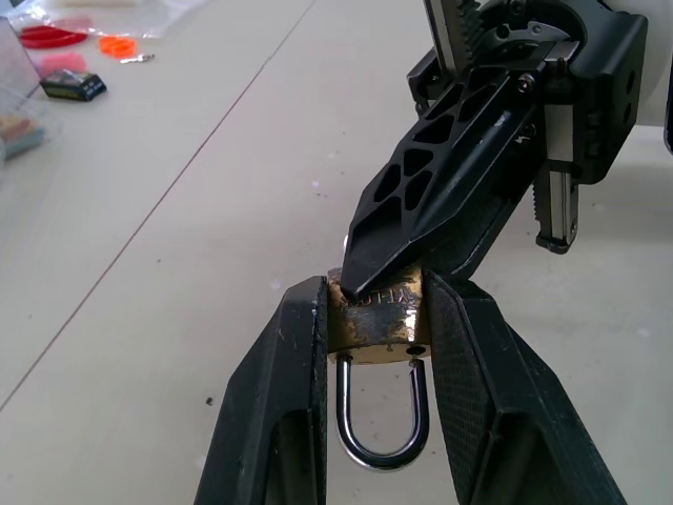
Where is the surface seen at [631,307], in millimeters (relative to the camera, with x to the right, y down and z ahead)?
(146, 27, 202)

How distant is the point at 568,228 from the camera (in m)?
0.139

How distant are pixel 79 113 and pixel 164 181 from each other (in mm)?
133

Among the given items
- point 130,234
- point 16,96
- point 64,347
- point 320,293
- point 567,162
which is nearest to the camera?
point 320,293

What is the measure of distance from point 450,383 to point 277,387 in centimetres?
3.3

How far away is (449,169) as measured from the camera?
0.098 m

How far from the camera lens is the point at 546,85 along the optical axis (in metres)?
0.104

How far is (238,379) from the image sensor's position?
0.067m

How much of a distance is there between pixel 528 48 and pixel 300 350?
100mm

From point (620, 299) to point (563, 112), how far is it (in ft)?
0.472

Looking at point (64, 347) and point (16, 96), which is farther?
point (16, 96)

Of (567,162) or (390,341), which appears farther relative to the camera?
(567,162)

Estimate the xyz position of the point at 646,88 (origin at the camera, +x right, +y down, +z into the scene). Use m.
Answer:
(0.085, -0.045, 0.112)

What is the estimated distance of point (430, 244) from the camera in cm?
9.7

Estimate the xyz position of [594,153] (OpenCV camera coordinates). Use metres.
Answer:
(0.069, -0.027, 0.110)

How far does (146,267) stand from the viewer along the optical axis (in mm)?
229

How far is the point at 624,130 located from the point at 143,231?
23.8cm

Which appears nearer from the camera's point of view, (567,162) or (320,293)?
(320,293)

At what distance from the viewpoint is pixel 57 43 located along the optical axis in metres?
0.424

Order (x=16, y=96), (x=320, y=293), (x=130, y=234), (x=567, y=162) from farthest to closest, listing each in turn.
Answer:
(x=16, y=96)
(x=130, y=234)
(x=567, y=162)
(x=320, y=293)

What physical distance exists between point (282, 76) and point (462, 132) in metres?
0.319

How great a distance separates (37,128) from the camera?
0.975 ft

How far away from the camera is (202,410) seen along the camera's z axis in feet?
0.565
